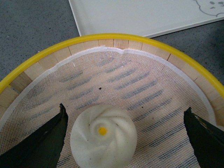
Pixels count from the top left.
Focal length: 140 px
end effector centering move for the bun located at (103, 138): left by 1.5 cm; down by 1.6 cm
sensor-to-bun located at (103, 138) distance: 10.3 cm
